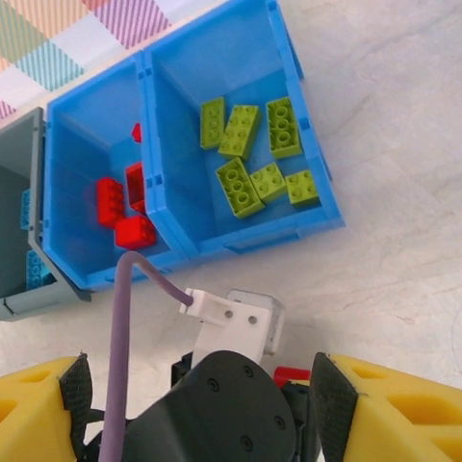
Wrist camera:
To point right at the blue bin at <233, 53>, I need to shift 1.6 inches to the right and 2.6 inches up.
The gripper's remaining advance to be level with the blue bin at <233, 53> is 16.0 inches.
Measured from the fingertips, the lime green brick at <243, 201> is 13.2 inches away.
